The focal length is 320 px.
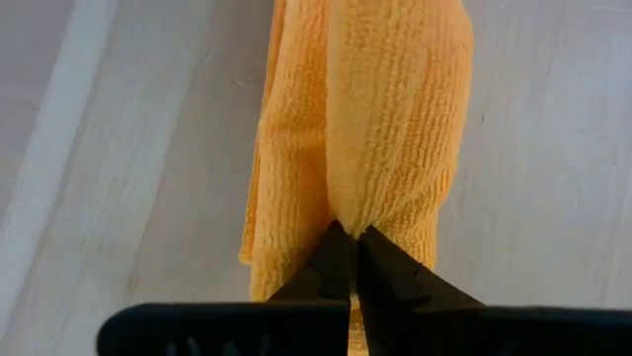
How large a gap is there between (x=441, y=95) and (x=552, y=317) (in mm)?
78

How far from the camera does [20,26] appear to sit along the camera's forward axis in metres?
0.096

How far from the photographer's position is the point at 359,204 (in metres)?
0.097

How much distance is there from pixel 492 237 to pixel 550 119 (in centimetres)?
5.2

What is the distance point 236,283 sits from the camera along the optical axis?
0.351 ft

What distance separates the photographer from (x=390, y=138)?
3.78 inches

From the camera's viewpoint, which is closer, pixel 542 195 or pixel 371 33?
pixel 371 33

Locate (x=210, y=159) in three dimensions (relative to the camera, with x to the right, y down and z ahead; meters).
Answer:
(-0.035, -0.007, 0.105)

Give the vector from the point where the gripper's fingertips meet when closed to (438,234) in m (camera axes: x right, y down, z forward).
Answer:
(0.034, 0.000, 0.006)

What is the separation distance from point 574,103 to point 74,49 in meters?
0.179

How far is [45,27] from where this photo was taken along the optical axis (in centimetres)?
9.7

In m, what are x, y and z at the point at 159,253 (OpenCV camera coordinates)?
(-0.052, 0.023, 0.103)

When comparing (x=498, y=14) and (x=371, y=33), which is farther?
(x=498, y=14)

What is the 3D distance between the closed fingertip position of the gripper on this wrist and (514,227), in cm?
6.7

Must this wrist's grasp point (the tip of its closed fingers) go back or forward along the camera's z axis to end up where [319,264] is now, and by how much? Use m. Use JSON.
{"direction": "back", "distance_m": 0.038}

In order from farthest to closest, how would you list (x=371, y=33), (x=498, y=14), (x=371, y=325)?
(x=498, y=14), (x=371, y=33), (x=371, y=325)

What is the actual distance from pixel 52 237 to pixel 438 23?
13.7 cm

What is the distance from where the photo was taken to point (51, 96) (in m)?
0.098

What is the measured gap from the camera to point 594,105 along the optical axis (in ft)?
0.414

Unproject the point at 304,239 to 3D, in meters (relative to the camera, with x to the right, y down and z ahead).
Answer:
(-0.004, 0.018, 0.098)

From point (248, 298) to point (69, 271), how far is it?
5.6cm

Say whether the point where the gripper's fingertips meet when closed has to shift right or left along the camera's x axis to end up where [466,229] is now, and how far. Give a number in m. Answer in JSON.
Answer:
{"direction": "right", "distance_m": 0.045}

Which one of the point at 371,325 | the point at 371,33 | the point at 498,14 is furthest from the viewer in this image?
the point at 498,14

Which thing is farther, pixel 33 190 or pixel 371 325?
pixel 33 190

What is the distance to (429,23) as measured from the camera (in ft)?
0.317

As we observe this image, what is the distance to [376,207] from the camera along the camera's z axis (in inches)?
3.85

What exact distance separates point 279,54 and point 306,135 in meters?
0.028
